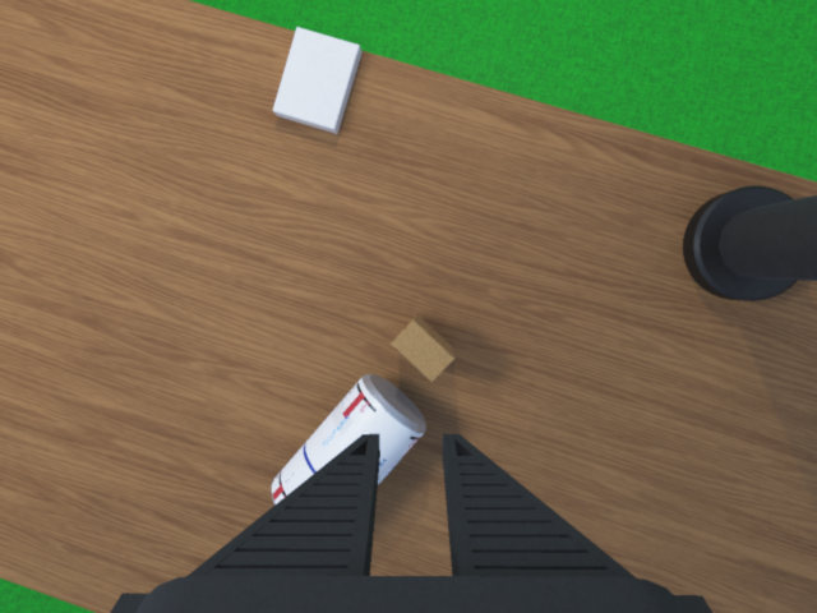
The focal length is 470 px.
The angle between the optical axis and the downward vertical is 5°.
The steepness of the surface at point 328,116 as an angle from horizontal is 1°.
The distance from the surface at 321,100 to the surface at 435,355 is 9.1 in.
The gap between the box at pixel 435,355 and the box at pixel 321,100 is 6.6 in.
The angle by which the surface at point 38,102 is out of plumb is 90°.
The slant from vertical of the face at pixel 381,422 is 88°.
